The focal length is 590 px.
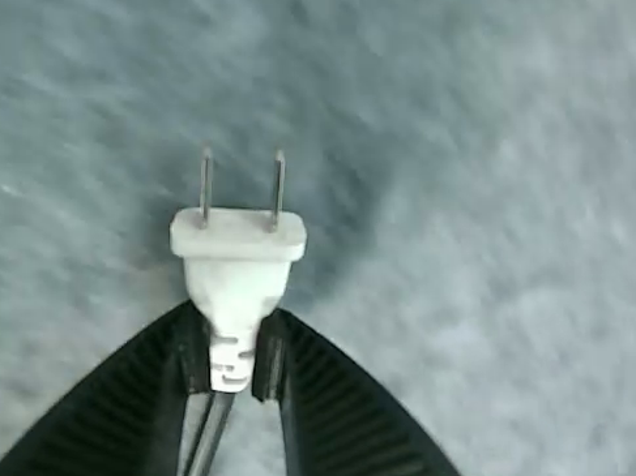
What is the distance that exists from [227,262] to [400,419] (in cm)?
4.4

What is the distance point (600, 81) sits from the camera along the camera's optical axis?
0.510 feet

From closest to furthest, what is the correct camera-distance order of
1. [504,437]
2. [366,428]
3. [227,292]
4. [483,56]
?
[366,428] → [227,292] → [483,56] → [504,437]

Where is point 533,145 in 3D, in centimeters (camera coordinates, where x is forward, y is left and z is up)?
(15.6, -5.5, 2.4)

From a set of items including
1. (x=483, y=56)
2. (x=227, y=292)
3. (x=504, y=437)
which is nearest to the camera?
(x=227, y=292)

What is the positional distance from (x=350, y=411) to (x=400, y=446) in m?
0.011

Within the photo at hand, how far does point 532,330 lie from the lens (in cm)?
17.2

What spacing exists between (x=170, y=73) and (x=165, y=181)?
0.081 ft

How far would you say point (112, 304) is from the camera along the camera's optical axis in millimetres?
138

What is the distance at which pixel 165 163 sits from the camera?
5.32 inches

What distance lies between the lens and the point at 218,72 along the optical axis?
0.439ft

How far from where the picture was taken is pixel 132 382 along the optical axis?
0.102 metres

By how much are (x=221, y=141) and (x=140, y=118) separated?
0.019 metres

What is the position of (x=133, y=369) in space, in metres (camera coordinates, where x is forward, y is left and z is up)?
(0.105, 0.033, -0.023)

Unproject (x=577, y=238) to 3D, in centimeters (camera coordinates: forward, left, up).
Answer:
(16.7, -7.1, 0.0)

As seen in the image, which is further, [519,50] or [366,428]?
[519,50]

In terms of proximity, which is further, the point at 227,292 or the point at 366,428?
the point at 227,292

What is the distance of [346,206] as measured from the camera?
14.8 cm

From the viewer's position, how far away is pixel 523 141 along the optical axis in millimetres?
155

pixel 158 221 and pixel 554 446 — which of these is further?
pixel 554 446

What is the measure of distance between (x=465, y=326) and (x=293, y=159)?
2.67 inches

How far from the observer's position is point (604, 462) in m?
0.189

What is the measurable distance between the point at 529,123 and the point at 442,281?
46 mm
